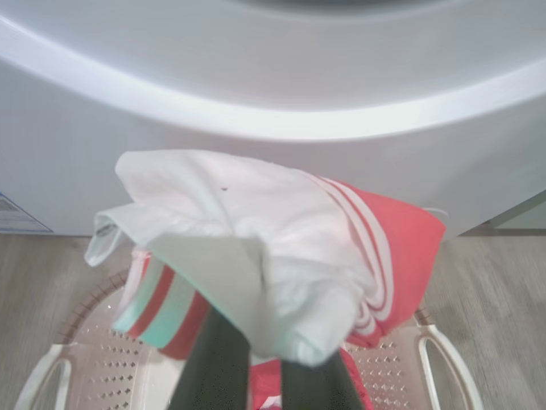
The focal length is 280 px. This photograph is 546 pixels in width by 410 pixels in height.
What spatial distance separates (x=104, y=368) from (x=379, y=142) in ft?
1.02

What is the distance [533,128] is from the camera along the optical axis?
18.8 centimetres

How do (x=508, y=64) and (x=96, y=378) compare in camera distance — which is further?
(x=96, y=378)

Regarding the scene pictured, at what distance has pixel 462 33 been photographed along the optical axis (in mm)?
147

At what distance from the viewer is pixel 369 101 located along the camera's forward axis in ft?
0.61

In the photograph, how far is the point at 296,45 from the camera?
0.15m

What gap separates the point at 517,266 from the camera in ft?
1.52

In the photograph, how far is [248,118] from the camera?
19.3 cm

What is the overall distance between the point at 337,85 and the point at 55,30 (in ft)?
0.52

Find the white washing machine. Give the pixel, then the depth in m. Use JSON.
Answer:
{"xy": [274, 85], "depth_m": 0.176}

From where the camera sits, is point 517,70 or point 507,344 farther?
point 507,344

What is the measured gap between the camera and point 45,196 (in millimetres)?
259

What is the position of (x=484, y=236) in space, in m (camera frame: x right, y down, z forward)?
(0.369, 0.055, 0.484)

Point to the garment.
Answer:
(263, 251)

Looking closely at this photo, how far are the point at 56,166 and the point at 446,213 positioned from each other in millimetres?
386

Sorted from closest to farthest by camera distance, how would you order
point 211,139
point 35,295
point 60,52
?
point 60,52
point 211,139
point 35,295

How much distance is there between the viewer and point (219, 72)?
166 millimetres

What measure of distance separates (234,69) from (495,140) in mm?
192

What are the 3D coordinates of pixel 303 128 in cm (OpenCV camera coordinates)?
(2.2, -5.4, 19.8)
